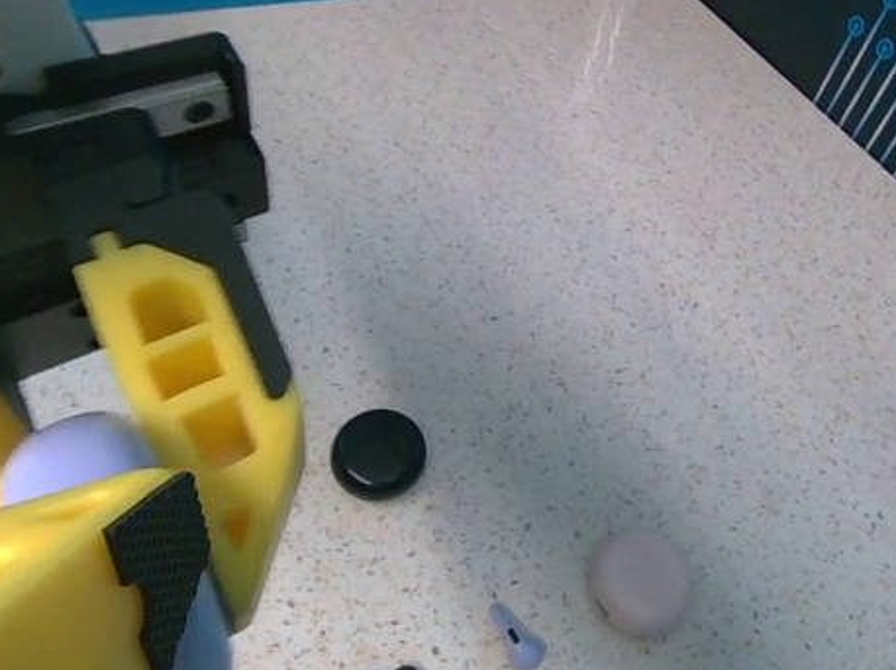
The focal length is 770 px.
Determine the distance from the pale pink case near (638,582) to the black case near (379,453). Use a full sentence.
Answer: In the real scene, the pale pink case near (638,582) and the black case near (379,453) are separated by 14.3 centimetres, point to point.
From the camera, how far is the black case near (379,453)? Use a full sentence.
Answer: Measured from the camera, the black case near (379,453) is 39.3 centimetres away.
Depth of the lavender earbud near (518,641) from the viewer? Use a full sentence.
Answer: Along the camera's viewing axis, the lavender earbud near (518,641) is 34.9 centimetres out.
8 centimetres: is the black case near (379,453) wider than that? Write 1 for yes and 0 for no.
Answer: 0
